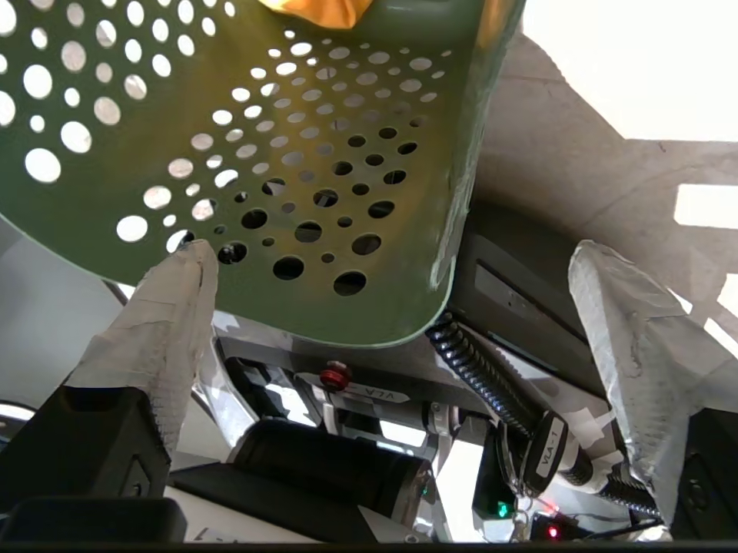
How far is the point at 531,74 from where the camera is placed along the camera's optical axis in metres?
0.419

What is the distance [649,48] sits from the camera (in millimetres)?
376

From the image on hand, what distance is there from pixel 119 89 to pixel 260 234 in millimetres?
133

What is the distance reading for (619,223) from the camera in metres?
0.466

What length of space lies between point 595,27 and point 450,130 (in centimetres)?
16.6

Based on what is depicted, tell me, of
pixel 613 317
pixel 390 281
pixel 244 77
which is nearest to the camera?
pixel 613 317

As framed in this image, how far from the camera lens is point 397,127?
0.331 metres

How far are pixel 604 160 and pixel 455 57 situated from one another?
0.553ft

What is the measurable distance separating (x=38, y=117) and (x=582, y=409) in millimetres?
378

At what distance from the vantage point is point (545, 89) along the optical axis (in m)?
0.420

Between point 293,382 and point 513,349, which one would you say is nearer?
point 513,349

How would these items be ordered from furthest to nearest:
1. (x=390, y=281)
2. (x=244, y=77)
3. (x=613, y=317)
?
(x=244, y=77) > (x=390, y=281) > (x=613, y=317)

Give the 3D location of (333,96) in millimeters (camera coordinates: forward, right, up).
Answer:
(356, -25, 129)

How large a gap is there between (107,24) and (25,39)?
51 millimetres

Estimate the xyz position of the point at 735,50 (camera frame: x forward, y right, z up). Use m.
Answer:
(0.358, 0.261, 0.161)

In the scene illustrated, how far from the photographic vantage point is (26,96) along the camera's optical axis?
0.260 metres

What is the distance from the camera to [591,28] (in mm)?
384

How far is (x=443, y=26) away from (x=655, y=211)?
0.248 metres

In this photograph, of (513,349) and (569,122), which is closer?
(513,349)

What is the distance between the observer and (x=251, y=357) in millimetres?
463

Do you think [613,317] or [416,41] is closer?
[613,317]

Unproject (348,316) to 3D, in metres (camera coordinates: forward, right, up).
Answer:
(0.245, -0.010, -0.020)

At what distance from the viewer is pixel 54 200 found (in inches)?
10.83
